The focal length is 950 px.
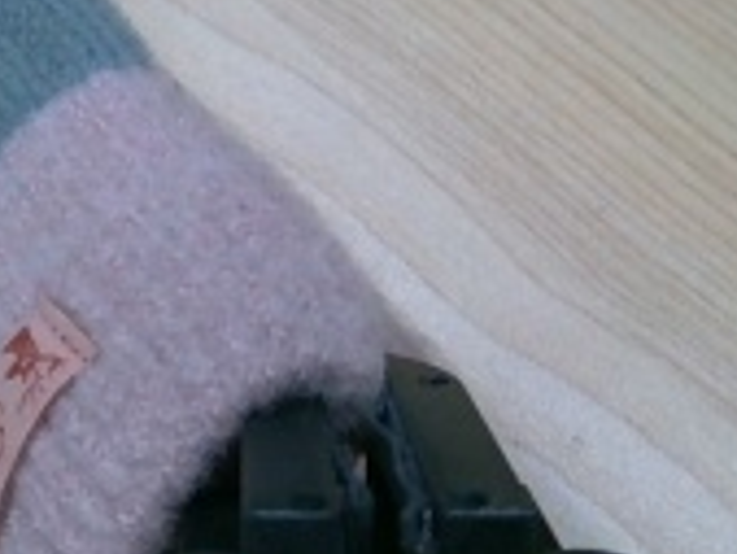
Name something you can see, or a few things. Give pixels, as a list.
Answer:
- pink cuff [102, 434]

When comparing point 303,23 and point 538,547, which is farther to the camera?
point 303,23

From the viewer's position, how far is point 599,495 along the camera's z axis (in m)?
0.146

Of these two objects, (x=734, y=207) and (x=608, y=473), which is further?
(x=734, y=207)

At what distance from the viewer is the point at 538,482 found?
5.74 inches

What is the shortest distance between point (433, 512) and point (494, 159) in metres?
0.104

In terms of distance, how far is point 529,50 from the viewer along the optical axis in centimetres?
18.2

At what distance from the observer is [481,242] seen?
0.536ft

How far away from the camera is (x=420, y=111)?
174 millimetres

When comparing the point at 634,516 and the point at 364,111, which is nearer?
the point at 634,516

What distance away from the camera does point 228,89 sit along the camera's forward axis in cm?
17.3

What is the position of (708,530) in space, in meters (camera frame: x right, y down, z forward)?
(0.051, 0.038, 0.145)

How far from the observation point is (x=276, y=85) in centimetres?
17.4

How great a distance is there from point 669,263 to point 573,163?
0.078 ft

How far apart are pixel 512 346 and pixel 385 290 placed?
2.2 centimetres

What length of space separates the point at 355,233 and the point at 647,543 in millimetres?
67

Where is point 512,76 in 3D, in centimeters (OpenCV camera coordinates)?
(2.5, -3.6, 17.9)

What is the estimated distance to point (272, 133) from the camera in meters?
0.169
